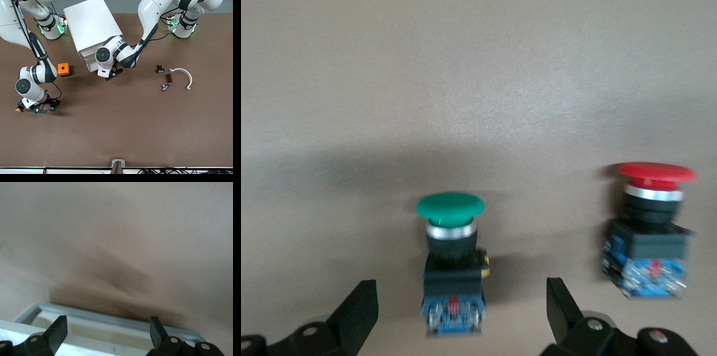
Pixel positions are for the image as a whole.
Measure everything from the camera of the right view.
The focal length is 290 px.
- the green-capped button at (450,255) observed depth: 160 mm.
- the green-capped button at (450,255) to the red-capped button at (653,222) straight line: 117 mm.
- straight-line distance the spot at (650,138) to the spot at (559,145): 59 mm.
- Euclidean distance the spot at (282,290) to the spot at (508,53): 202 mm.
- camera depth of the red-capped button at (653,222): 164 mm.
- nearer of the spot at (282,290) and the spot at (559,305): The spot at (559,305).
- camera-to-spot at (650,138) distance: 180 mm.
